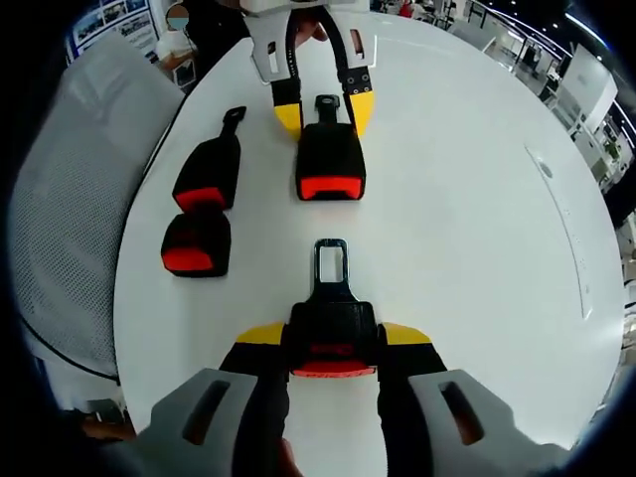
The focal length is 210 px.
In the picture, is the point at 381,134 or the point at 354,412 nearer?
the point at 354,412

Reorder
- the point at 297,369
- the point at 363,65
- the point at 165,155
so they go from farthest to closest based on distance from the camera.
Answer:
1. the point at 165,155
2. the point at 363,65
3. the point at 297,369

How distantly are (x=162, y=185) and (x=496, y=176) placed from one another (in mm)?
406

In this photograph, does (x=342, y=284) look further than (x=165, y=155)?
No

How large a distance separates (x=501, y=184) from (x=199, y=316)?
34.8 centimetres

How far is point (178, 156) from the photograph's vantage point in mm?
200

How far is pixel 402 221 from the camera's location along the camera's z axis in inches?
6.48

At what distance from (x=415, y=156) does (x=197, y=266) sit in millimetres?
223

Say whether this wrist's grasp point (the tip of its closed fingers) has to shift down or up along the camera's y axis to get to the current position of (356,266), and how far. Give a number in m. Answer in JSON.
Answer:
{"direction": "up", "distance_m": 0.041}

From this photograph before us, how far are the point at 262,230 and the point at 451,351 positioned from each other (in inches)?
6.93

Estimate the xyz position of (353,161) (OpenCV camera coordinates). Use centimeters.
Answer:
(2.1, -5.7, 14.8)

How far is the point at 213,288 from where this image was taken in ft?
0.460

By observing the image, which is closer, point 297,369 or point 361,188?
point 297,369

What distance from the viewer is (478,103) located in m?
0.272

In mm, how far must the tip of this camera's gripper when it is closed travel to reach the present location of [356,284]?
39

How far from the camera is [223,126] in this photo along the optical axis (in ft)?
0.677

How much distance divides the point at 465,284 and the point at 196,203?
22.7 cm

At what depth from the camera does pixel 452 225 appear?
16.4cm

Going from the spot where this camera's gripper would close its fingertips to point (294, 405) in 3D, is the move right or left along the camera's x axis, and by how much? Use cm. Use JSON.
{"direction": "left", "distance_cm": 2.4}

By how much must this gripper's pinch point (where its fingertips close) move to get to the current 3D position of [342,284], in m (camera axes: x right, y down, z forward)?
(0.008, -0.031, 0.012)

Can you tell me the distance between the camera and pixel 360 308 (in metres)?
0.120

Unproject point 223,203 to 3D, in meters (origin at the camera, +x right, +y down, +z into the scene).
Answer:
(-0.078, -0.027, 0.148)

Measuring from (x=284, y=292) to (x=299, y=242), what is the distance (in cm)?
3.8

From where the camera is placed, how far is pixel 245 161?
190 millimetres

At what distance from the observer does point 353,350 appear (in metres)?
0.104

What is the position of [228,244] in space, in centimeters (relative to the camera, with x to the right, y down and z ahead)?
(-7.1, 0.5, 14.4)

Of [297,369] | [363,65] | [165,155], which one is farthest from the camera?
[165,155]
